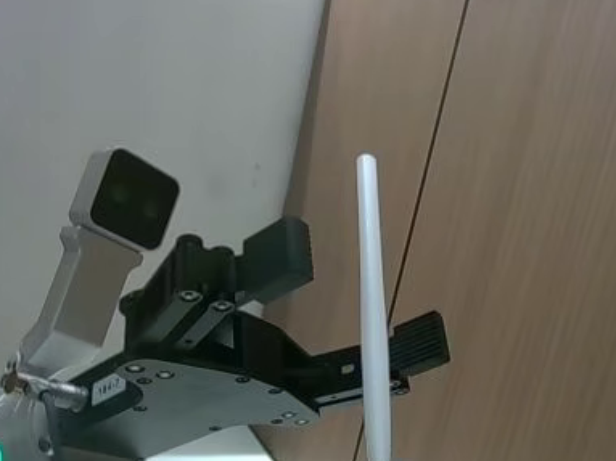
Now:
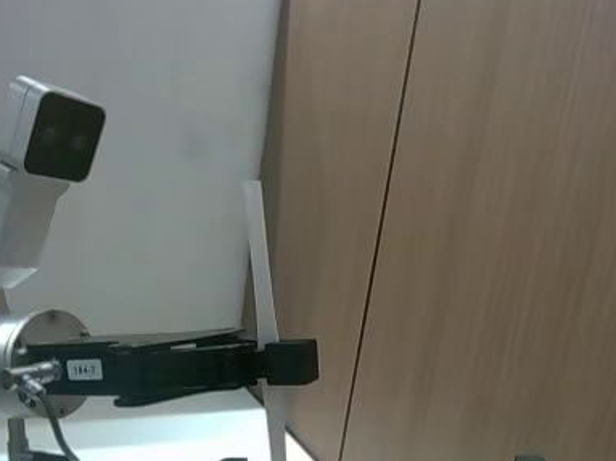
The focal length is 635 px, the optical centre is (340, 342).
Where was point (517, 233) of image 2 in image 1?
[539, 308]
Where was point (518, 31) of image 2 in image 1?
[554, 96]
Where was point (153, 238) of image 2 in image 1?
hidden
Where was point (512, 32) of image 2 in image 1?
[548, 97]
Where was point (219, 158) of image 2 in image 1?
[243, 192]
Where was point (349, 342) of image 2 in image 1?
hidden
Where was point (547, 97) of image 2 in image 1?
[581, 168]
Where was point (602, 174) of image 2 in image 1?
out of view
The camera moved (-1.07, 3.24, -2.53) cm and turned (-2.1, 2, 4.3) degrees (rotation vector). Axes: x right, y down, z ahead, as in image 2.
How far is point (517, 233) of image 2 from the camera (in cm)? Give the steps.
Same point in image 1: (539, 308)
Lens distortion: small
Without the rotation = (539, 308) rotated by (2.1, -2, -4.3) degrees = (512, 271)
Disparity in y = 271 - 233 = 38 px
Pixels from centre = 271 - 342 = -71 px
Depth = (focal length × move down - pixels from centre × move ahead) / disparity = (635 × 3.24 - (-71) × (-2.53)) / 38 = (2057.4 - 179.63) / 38 = 1877.77 / 38 = 49.4 cm
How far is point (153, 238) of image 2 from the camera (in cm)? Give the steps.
Same point in image 1: hidden, so can't triangulate
Estimated depth ≈ 89.3 cm
